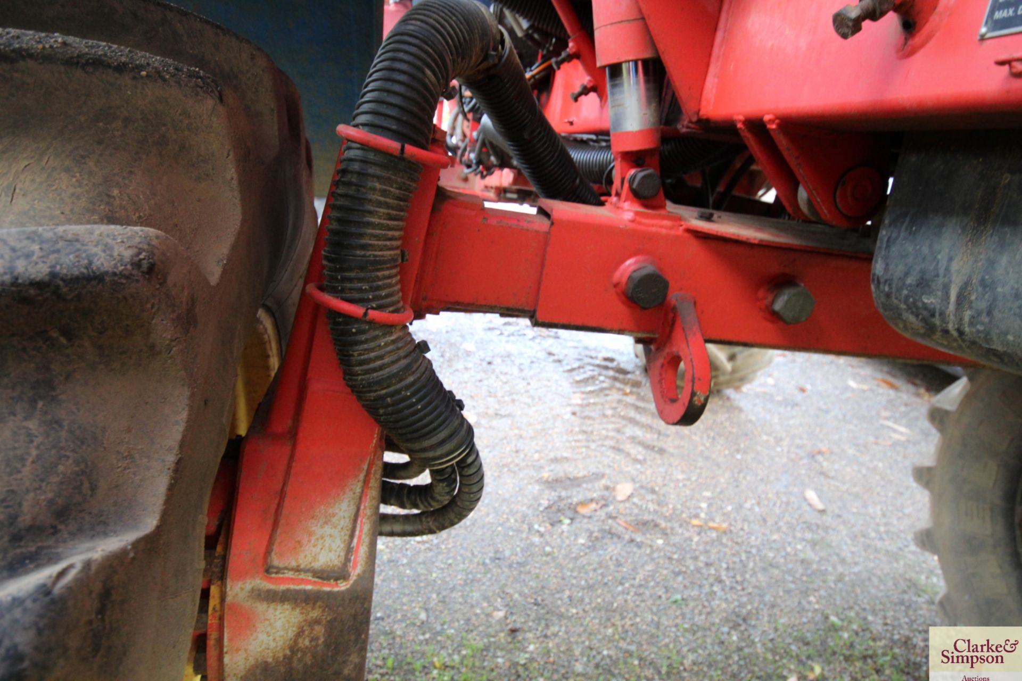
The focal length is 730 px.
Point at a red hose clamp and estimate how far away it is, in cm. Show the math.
Location: (394, 147)
Opposite edges: (337, 130), (453, 163)
Size in the image = √((453 - 337)² + (163 - 130)²) = 121 px
True size ≈ 10.9 cm
Distance from the camera = focal length · true size / size in the image = 730 · 10.9 / 121 = 65.8 cm
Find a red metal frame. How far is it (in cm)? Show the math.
Location: (678, 252)
Opposite edges: (425, 248), (961, 358)
Size in the image = √((961 - 425)² + (358 - 248)²) = 547 px
True size ≈ 65.0 cm
Distance from the camera = focal length · true size / size in the image = 730 · 65.0 / 547 = 86.7 cm
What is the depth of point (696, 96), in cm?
86.9
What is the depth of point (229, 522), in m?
0.705
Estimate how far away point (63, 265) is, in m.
0.446
